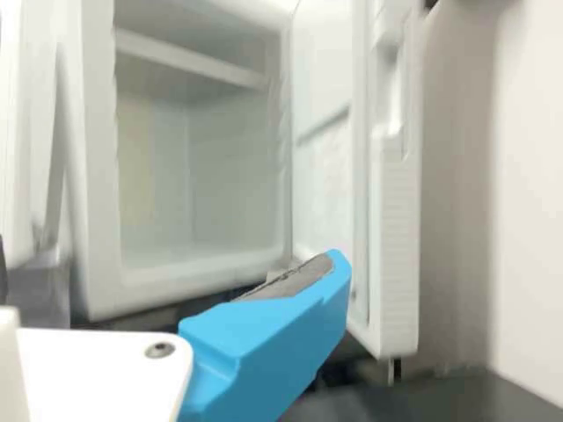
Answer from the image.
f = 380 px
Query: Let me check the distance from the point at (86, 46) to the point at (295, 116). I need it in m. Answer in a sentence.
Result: A straight line from the point at (86, 46) to the point at (295, 116) would be 0.295 m long.
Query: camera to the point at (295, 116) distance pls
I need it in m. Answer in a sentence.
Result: The distance from the camera to the point at (295, 116) is 0.598 m.
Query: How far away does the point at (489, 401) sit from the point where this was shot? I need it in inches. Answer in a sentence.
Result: From the viewpoint of this photo, the point at (489, 401) is 11.9 in away.
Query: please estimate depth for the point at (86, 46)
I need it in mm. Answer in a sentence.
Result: Looking through the camera, the point at (86, 46) is about 407 mm away.
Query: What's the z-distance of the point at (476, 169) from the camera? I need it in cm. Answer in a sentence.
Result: In this image, the depth of the point at (476, 169) is roughly 38.6 cm.
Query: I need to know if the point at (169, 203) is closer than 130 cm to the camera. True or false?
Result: true
